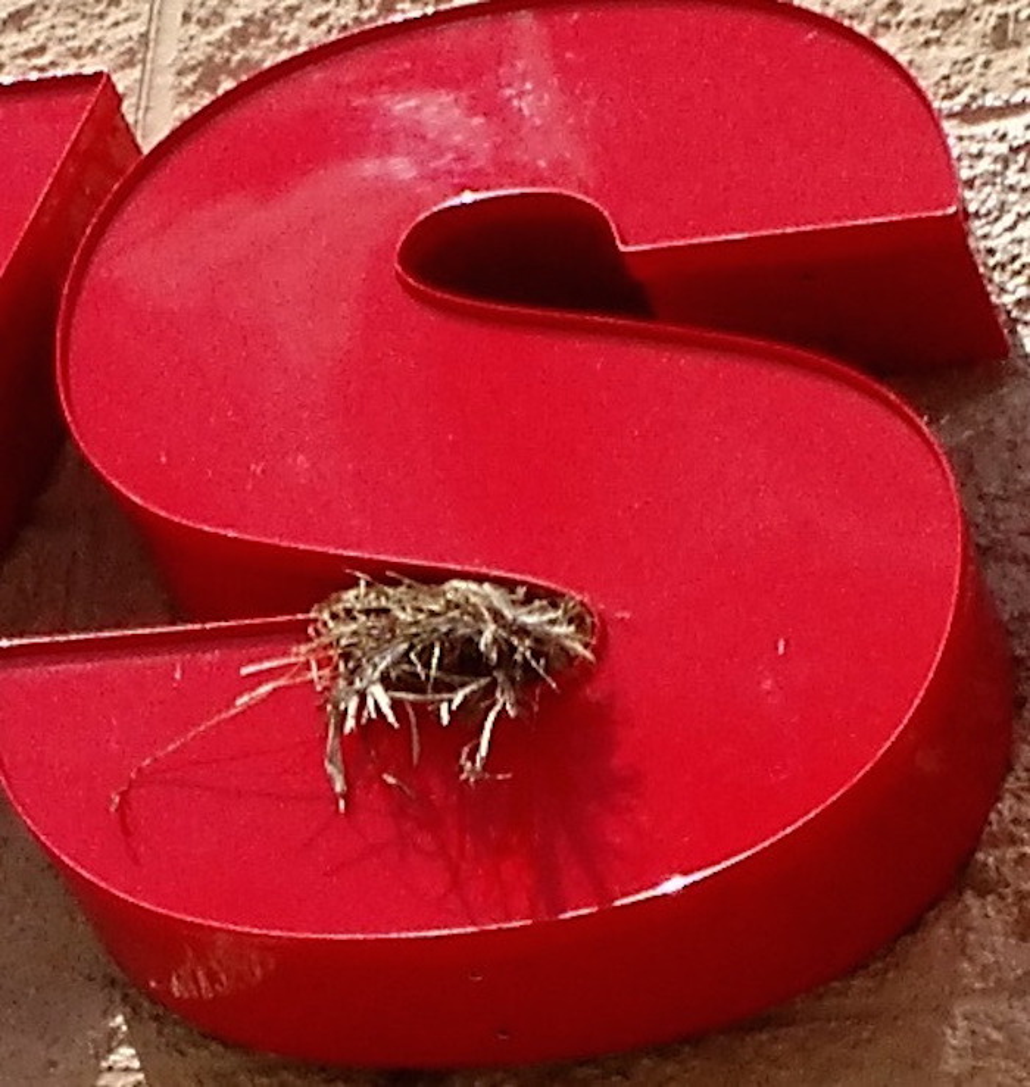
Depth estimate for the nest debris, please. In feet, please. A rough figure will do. 4 feet
